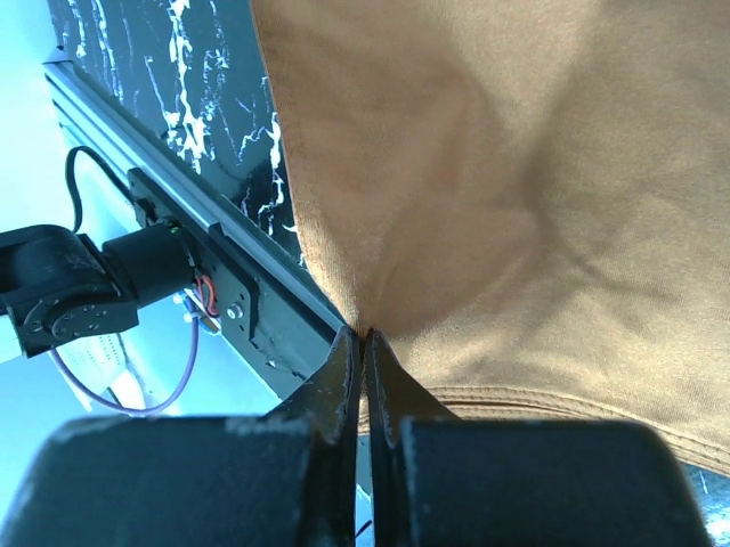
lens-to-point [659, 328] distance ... 0.158 metres
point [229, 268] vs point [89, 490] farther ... point [229, 268]
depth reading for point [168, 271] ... 0.370 metres
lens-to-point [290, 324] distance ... 0.339 metres
